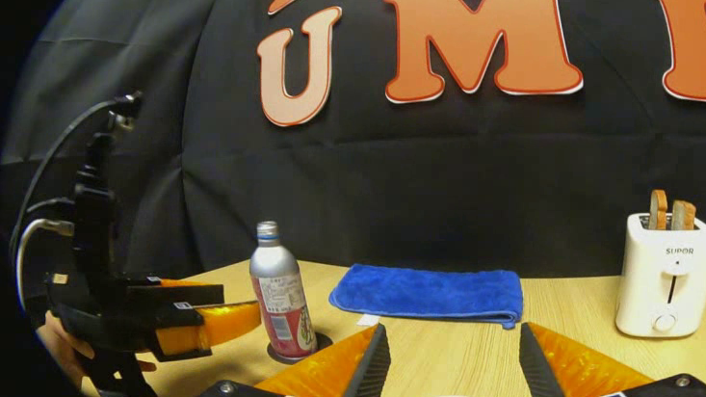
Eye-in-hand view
Q1. Quick one: depth of the wooden table at (447,365)? A rough figure will do. Spell it out.
A1. Two hundred ninety-two millimetres.

Q2. camera to the surface at (445,350) distance pls
A rough figure will do. Spell it out.
A2. Three hundred twenty-seven millimetres.

Q3. the surface at (406,172) or the surface at (427,305) nearer to camera
A3. The surface at (427,305).

Q4. Does the surface at (513,9) fall at a range of less than 600 millimetres from the camera? True or false?
A4. True.

Q5. What's the spatial distance between the wooden table at (447,365) and the surface at (427,305)? A rough figure will do. Spell it out.
A5. One hundred fifty-two millimetres.

Q6. what is distance of the surface at (690,57) to the camera
A rough figure will do. Spell it out.
A6. Two hundred five millimetres.

Q7. Could you estimate how far the surface at (641,135) is from the camera? A rough figure will do. Spell it out.
A7. Three hundred thirteen millimetres.

